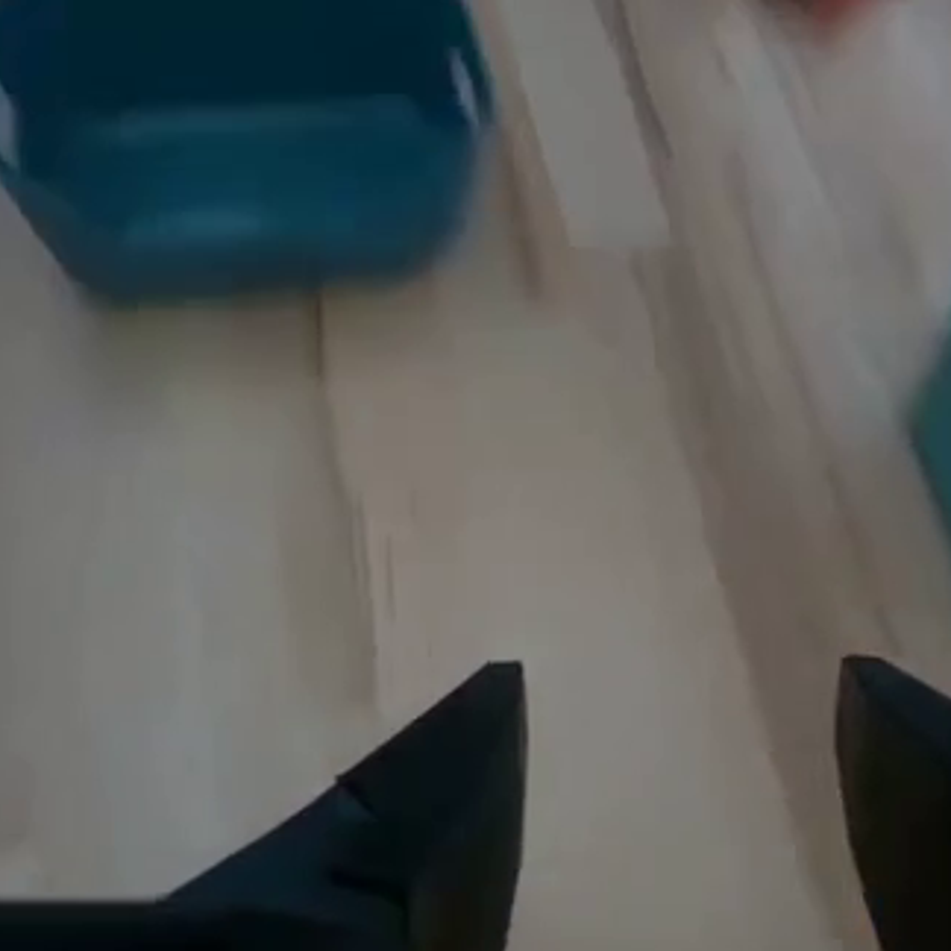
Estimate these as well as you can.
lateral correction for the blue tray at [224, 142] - 142 millimeters left
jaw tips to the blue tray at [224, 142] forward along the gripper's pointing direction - 290 millimeters
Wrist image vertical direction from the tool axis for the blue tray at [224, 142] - up
